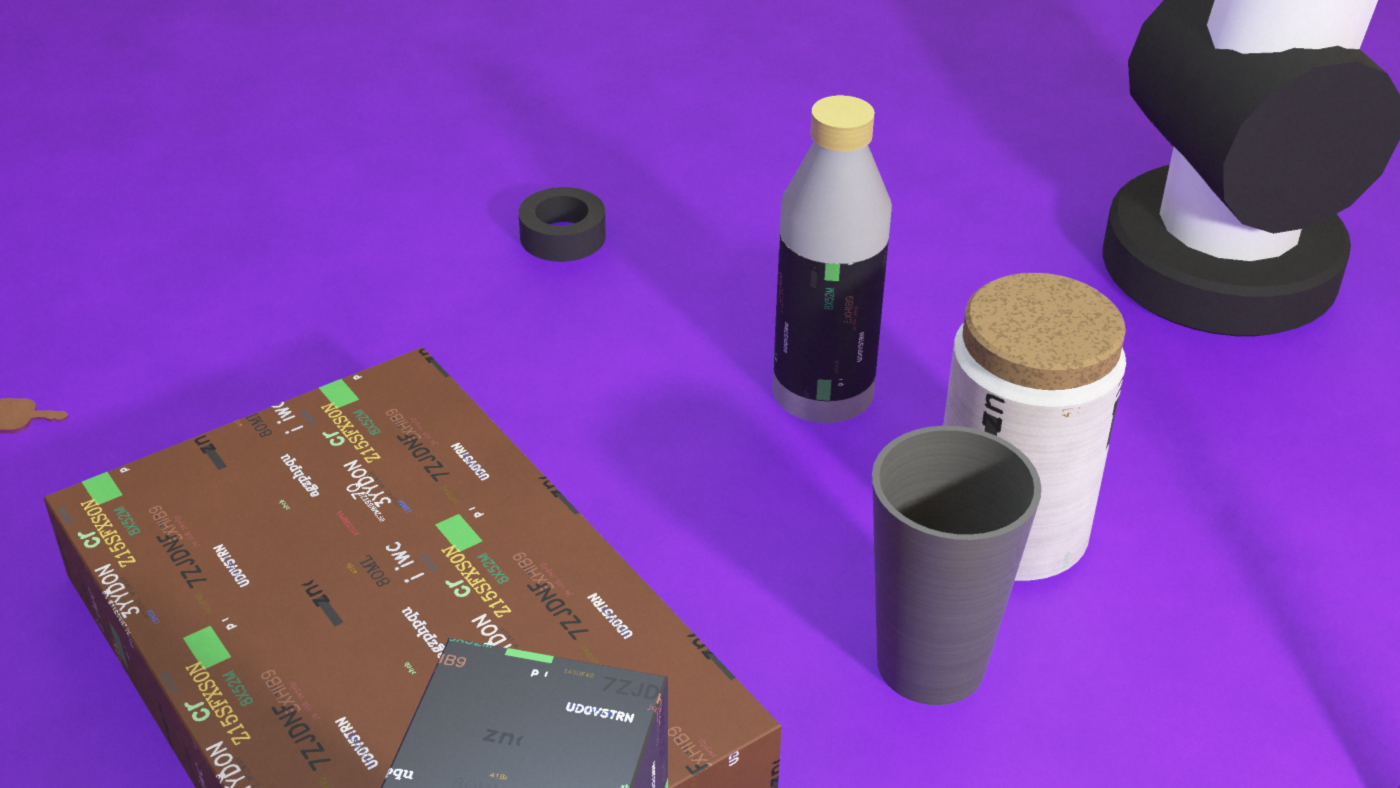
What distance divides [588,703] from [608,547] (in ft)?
0.898

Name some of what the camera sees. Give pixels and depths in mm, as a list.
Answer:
- bottle (831, 269): 874 mm

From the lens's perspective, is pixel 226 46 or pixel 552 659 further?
pixel 226 46

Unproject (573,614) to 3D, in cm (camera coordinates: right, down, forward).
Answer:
(-5.4, 9.5, 75.8)

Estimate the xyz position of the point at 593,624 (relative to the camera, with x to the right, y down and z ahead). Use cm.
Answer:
(-4.5, 9.8, 75.4)

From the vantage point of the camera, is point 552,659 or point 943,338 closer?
point 552,659

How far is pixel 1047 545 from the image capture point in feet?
2.717

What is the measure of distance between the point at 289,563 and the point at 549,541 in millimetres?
115

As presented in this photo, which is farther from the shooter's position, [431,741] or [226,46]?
[226,46]

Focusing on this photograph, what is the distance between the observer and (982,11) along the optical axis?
4.256 ft

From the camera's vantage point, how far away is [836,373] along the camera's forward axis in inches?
36.08

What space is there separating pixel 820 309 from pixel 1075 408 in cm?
16.3

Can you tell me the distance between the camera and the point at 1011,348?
0.771m

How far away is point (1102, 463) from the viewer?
818mm

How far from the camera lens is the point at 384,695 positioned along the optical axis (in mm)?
722

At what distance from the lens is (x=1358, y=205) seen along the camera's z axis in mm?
1104

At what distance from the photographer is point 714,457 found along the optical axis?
916 mm

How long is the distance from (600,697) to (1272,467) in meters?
0.515
